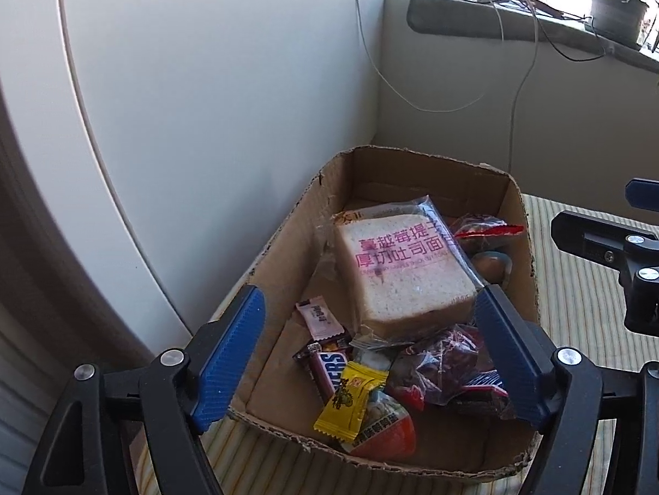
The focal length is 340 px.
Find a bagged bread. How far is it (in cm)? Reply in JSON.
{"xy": [411, 284], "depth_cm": 21.4}
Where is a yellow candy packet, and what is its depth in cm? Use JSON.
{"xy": [342, 417], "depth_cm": 15.0}
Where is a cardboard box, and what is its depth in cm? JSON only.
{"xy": [278, 400], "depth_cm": 18.0}
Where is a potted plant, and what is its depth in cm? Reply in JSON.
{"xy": [617, 12], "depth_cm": 47.2}
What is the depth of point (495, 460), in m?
0.137
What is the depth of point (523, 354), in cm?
7.5
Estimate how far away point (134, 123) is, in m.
0.149
